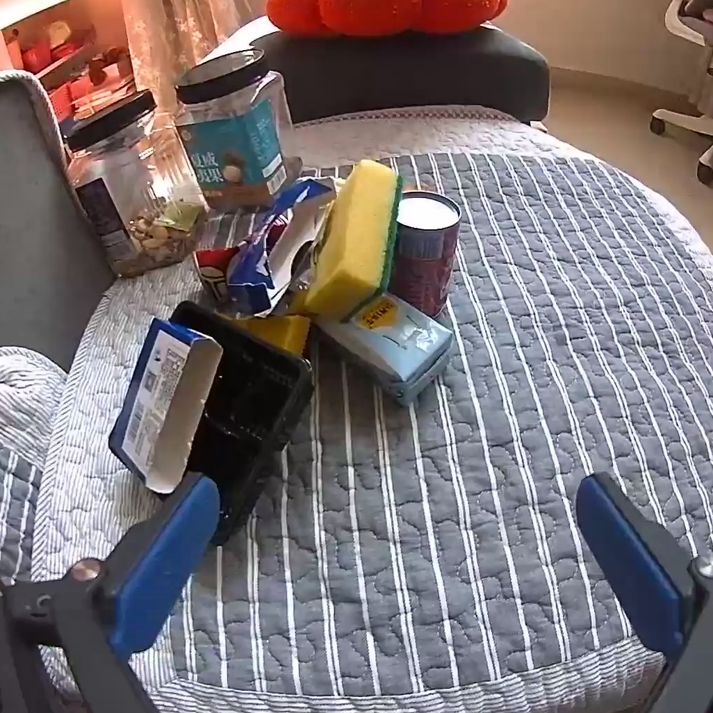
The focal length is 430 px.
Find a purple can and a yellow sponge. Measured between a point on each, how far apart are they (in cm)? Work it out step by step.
Purple can: pixel (427, 228), depth ≈ 25.9 cm
Yellow sponge: pixel (354, 253), depth ≈ 22.3 cm
Gap across the image ≈ 4.9 cm
Depth gap = 25.9 − 22.3 = 3.6 cm
Distance = √(gap across the image² + depth gap²) = √(4.9² + 3.6²) = 6.1 cm
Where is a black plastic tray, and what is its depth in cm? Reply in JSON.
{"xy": [261, 392], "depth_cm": 23.7}
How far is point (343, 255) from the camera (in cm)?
22.0
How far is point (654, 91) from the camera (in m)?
1.311
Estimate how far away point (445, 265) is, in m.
0.288
